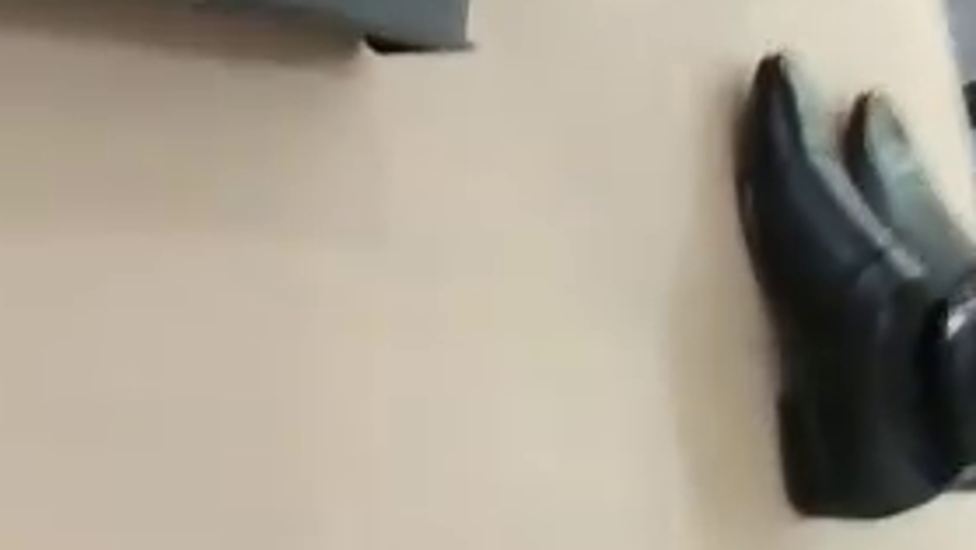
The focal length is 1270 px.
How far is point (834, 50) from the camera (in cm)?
82.7
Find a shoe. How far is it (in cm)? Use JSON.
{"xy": [844, 289], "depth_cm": 67.6}
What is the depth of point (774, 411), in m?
0.713
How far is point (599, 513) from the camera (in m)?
0.584
